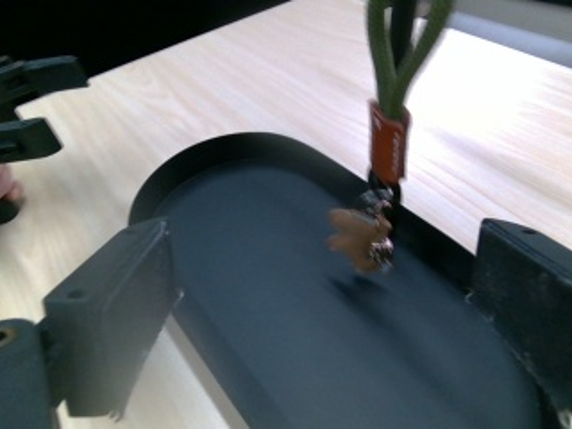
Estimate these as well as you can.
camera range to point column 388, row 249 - 22.3 centimeters.
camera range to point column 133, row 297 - 7.4 centimeters.
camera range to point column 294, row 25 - 52.7 centimeters.
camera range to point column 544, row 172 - 31.0 centimeters.
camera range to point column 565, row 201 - 28.9 centimeters.
